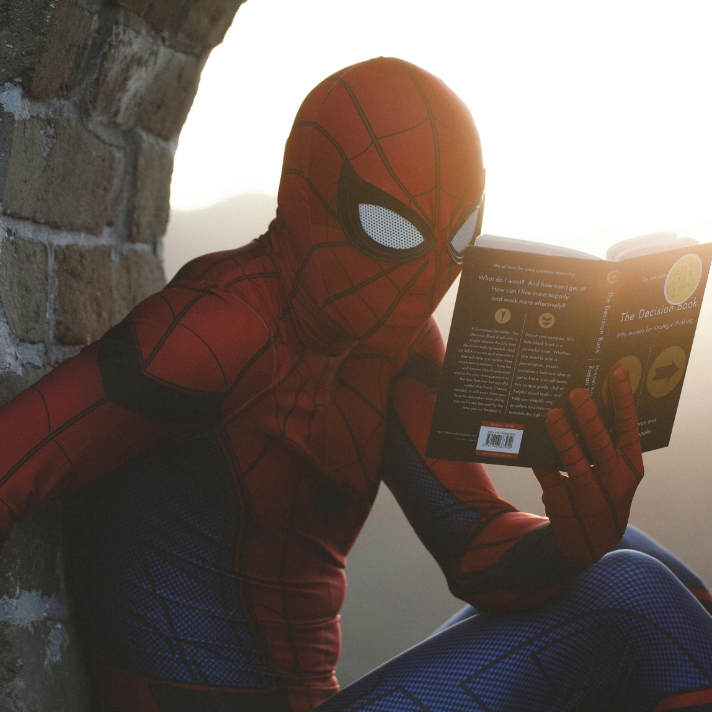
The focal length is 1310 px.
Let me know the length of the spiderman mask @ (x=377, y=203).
0.250 meters
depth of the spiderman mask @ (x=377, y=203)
1.127 meters
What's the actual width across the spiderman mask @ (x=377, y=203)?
0.176 meters
